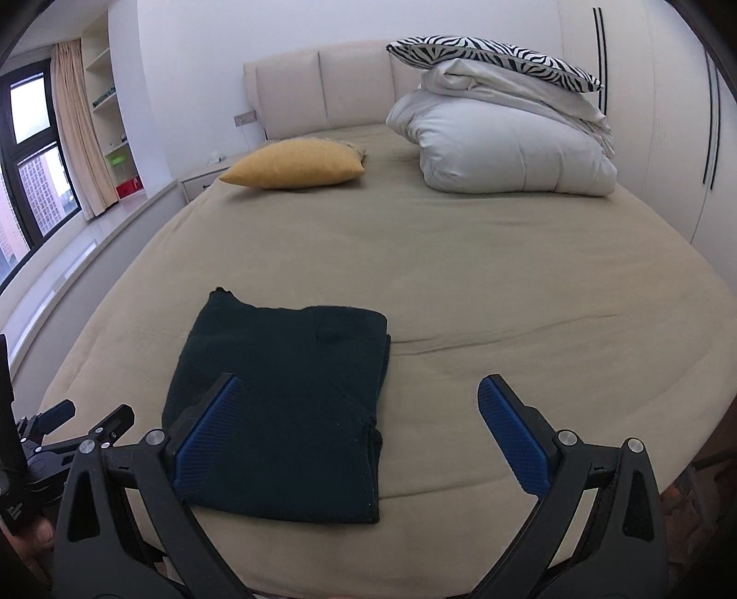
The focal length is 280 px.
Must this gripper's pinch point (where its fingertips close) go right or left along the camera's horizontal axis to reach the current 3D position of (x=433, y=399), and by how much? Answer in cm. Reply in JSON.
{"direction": "right", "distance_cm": 7.2}

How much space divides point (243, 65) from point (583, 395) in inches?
107.05

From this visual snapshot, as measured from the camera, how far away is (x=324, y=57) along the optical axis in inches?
56.76

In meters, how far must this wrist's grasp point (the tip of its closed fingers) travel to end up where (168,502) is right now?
0.100

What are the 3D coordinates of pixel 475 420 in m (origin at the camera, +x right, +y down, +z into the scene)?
(0.112, 0.121, 0.244)

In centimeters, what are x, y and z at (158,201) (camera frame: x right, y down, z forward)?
(-134.5, -63.6, 145.1)

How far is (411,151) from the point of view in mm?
1005

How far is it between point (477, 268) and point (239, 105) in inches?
95.98

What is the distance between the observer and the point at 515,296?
36.6 centimetres

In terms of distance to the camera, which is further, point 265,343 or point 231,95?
point 231,95

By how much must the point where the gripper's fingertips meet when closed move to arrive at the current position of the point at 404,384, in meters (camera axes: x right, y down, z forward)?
(0.044, 0.056, 0.158)

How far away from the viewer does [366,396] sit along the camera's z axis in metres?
0.238

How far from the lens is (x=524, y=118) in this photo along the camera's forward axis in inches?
19.62

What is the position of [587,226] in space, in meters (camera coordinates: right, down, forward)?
(0.539, -0.167, 0.503)

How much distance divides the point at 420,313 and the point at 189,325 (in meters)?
0.346

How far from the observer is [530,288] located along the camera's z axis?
1.232 ft

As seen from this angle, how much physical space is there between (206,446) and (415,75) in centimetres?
191.1

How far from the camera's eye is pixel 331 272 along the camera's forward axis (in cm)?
45.0

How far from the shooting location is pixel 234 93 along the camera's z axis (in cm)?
175.0

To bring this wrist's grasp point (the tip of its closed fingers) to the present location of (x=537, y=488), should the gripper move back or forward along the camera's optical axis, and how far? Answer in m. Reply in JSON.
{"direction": "back", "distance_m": 0.073}

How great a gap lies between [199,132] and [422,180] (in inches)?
85.21

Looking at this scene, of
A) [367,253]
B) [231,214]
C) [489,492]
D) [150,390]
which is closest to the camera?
[489,492]

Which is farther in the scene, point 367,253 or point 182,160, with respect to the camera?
point 182,160

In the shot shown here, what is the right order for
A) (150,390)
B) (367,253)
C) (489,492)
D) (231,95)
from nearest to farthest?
(489,492)
(150,390)
(367,253)
(231,95)

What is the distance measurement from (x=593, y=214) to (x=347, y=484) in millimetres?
803

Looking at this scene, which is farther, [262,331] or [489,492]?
[262,331]

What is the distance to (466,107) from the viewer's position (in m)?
0.537
